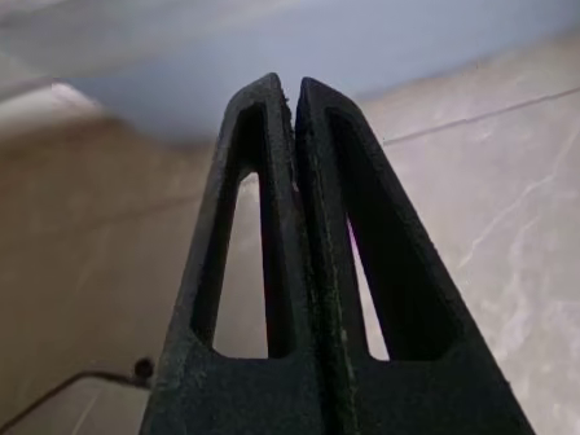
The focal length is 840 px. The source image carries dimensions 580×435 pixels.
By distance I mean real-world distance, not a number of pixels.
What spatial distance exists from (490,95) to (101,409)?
66.6cm

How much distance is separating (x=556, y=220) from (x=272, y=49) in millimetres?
480

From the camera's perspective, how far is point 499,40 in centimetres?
111.3

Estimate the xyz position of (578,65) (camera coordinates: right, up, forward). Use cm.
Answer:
(39.3, 21.1, 117.2)

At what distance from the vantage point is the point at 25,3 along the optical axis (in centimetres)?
31.9

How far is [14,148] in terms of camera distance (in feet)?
4.213

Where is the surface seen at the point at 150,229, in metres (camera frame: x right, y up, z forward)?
(-0.209, -0.017, 1.248)

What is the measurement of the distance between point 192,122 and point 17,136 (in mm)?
317

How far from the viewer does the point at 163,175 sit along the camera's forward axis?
4.107ft

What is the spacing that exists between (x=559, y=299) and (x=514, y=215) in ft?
0.402

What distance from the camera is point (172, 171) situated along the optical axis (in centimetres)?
125.0

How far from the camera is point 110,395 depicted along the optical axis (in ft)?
3.219

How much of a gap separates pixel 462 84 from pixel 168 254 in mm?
486

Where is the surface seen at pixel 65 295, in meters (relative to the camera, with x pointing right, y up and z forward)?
(-0.340, -0.117, 1.263)

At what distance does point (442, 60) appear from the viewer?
1122 millimetres

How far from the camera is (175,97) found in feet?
3.228

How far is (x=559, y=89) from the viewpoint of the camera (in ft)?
3.851
